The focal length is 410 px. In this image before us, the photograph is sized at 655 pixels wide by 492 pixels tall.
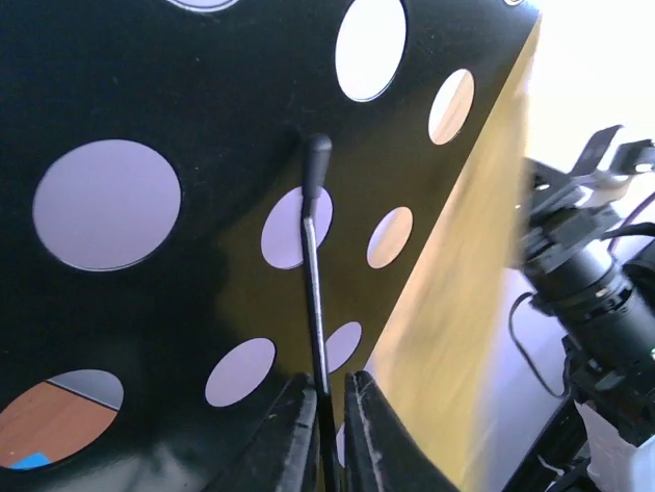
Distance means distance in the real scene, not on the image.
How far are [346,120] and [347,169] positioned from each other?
14 millimetres

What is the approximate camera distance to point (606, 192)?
0.974 feet

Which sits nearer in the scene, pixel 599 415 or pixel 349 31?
pixel 349 31

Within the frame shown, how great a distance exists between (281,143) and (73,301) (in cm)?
5.2

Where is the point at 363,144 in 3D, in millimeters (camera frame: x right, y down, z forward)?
(10, -28, 114)

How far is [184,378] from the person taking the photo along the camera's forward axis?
0.101 m

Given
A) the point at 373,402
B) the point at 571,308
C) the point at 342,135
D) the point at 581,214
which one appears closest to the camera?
the point at 373,402

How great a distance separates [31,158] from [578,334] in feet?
1.088

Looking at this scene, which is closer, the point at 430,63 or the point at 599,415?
the point at 430,63

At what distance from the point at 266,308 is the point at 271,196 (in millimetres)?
34

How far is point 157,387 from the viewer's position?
0.313 feet

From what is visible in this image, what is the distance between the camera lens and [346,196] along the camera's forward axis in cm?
11.8

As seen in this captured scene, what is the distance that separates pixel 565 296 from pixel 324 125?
0.256 m

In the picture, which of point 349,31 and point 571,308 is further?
point 571,308

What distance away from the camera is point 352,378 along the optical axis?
0.087 m

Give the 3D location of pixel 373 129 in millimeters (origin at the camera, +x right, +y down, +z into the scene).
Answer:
(13, -33, 114)

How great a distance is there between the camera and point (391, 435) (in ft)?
0.204

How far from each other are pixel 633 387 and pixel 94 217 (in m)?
0.360

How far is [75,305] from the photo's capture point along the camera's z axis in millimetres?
74

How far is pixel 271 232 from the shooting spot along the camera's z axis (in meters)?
0.103

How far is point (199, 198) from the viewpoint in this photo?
83 mm

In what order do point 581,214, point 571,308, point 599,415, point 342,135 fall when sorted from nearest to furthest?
point 342,135
point 581,214
point 571,308
point 599,415

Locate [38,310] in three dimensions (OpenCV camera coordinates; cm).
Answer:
(-5.0, 1.1, 7.0)
